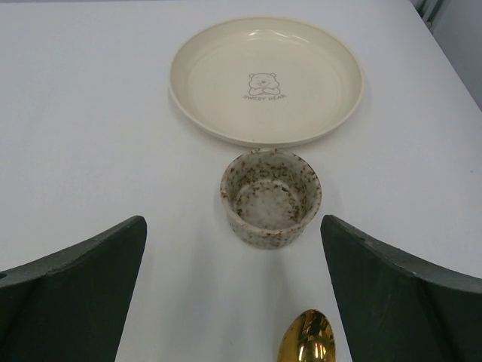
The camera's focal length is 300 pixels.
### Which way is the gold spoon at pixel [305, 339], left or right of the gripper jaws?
right

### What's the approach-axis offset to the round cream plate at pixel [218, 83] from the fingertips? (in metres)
0.215 metres

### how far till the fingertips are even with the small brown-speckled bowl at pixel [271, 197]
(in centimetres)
6.7 centimetres

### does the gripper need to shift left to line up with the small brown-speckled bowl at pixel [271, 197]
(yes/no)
no

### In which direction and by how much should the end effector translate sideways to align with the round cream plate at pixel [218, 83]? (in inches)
0.8 inches to the left

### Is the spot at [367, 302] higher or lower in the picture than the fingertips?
lower

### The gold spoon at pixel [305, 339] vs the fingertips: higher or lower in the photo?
lower

